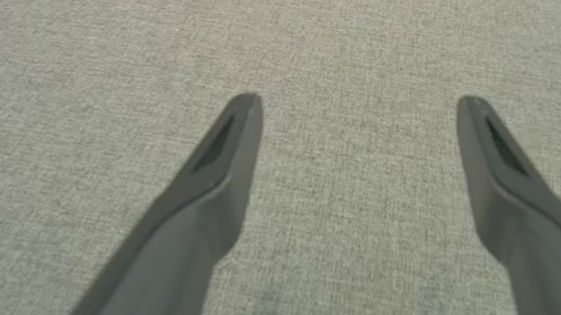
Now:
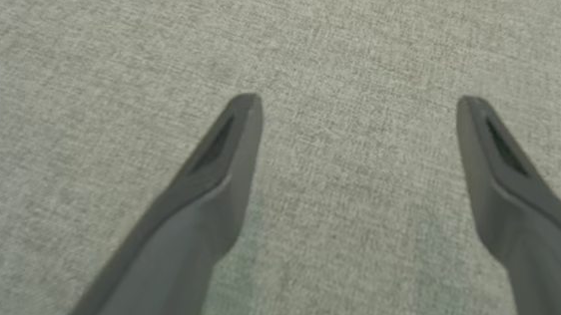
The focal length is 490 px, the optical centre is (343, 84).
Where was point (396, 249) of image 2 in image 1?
out of view
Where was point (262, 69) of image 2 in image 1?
hidden
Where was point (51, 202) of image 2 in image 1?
out of view
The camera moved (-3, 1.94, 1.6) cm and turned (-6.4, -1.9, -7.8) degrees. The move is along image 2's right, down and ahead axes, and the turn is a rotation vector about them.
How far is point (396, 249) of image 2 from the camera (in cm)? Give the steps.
In image 1: out of view, so can't triangulate
Depth ≈ 12.5 cm
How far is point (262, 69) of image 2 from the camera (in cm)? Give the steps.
In image 1: hidden, so can't triangulate
Depth ≈ 15.0 cm
